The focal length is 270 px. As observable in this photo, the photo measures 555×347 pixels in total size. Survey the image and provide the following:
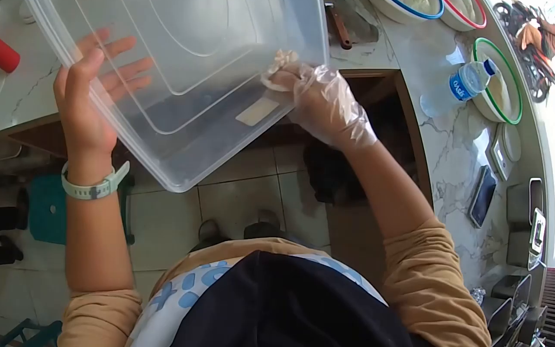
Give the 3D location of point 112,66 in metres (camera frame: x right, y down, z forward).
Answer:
(-0.166, -0.111, 0.220)

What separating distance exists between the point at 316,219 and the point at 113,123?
1.150 m

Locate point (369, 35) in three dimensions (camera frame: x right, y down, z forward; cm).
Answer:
(23.6, -32.2, 55.3)

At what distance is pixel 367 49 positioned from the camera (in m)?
0.574

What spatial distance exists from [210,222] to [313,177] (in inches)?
20.39

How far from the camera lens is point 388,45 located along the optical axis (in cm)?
58.6

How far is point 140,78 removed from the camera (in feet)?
0.807

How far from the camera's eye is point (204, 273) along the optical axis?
0.256m

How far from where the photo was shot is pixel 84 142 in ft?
0.590

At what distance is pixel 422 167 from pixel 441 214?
0.123 metres

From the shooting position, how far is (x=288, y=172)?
131.4cm

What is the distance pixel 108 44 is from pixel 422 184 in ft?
2.160

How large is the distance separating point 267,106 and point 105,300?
32.0 centimetres

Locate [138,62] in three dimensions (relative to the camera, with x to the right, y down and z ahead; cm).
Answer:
(-14.2, -11.8, 23.6)

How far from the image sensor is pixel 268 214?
4.154 feet

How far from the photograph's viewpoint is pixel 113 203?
9.67 inches

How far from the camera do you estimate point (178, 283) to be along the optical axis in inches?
9.48
